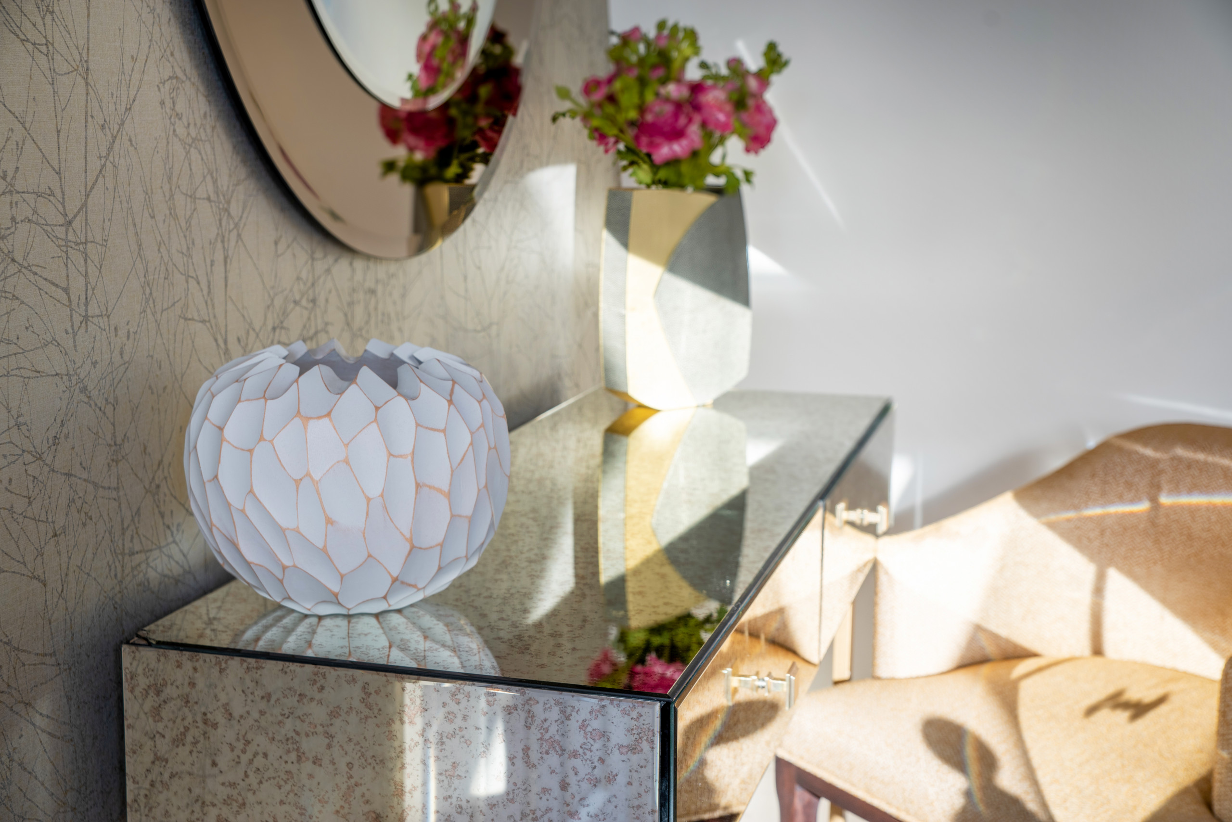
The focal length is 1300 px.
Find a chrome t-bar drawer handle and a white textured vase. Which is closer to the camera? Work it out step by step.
Chrome t-bar drawer handle: pixel (759, 686), depth ≈ 112.2 cm
White textured vase: pixel (346, 473), depth ≈ 94.2 cm
Comparison: 94.2 < 112.2
Answer: white textured vase
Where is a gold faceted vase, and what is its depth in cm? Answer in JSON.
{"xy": [674, 295], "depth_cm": 176.0}
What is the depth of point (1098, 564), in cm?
180.8
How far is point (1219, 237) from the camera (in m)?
2.07
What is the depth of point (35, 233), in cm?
94.3
